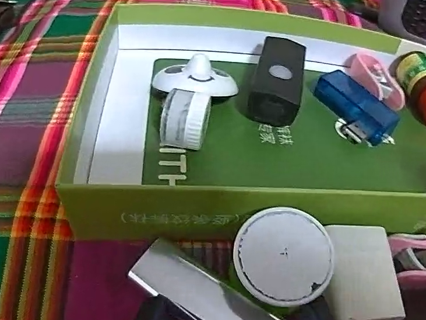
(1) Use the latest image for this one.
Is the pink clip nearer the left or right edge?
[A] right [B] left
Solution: A
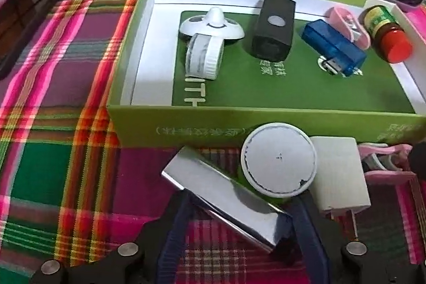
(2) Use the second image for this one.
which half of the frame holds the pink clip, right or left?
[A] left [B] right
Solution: B
